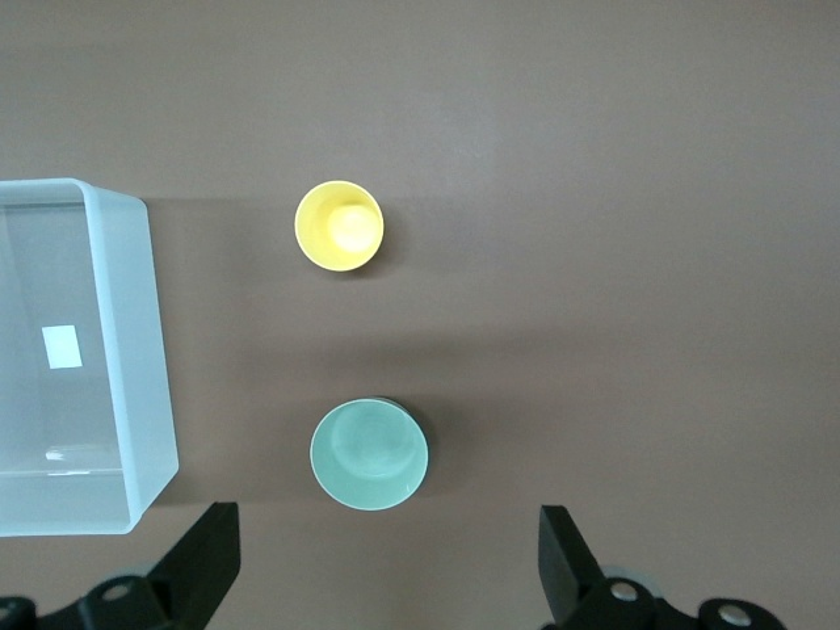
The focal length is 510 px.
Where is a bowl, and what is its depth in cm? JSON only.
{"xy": [369, 453], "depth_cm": 57.1}
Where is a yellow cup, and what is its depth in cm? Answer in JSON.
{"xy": [339, 226], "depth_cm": 51.8}
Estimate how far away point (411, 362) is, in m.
0.548
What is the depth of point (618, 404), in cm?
55.1
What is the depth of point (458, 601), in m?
0.607
